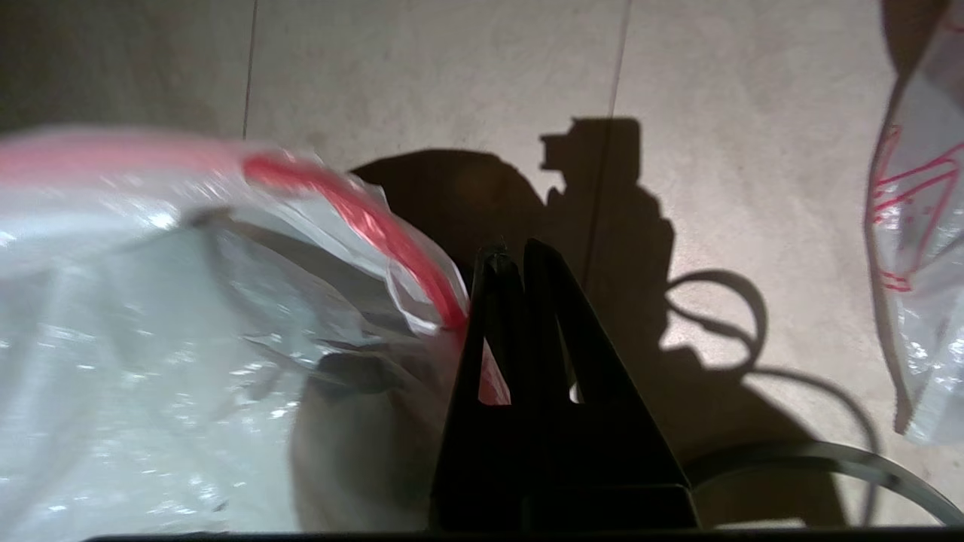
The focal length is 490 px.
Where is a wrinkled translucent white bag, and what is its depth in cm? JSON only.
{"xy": [915, 213], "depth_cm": 28.4}
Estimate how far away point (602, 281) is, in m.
0.361
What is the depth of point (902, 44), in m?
0.307
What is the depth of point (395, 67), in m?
0.390
